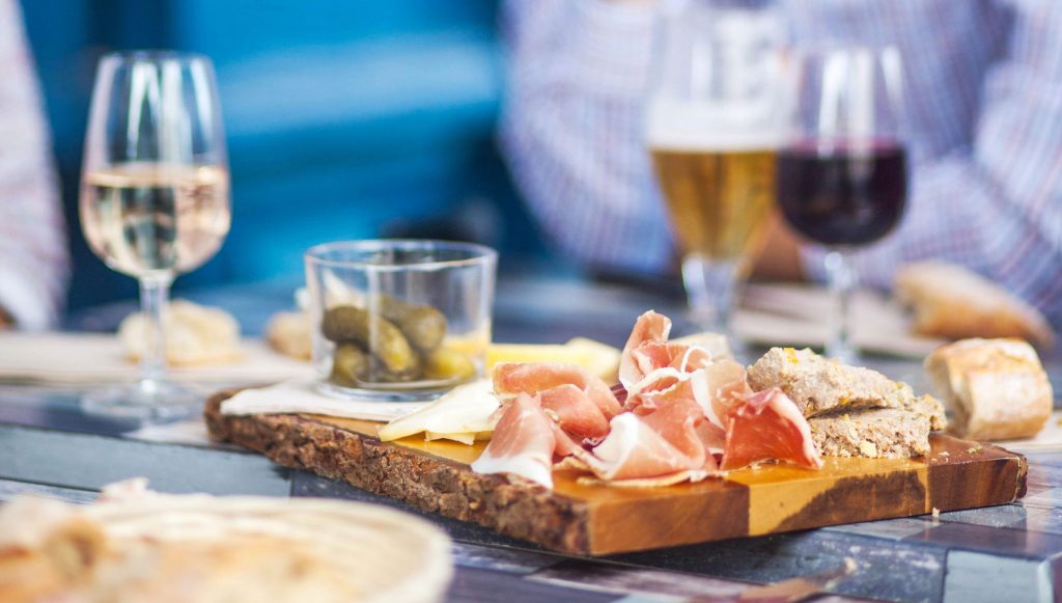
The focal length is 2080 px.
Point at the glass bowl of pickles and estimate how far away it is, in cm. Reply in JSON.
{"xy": [398, 316], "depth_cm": 88.6}
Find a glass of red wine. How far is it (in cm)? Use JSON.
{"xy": [844, 162], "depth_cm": 107.6}
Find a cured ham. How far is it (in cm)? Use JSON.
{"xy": [648, 420], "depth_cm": 79.0}
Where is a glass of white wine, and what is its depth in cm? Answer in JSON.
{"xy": [152, 198], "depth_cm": 98.3}
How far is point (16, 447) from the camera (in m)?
0.93
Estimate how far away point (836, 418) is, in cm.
82.3
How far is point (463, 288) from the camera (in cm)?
89.7
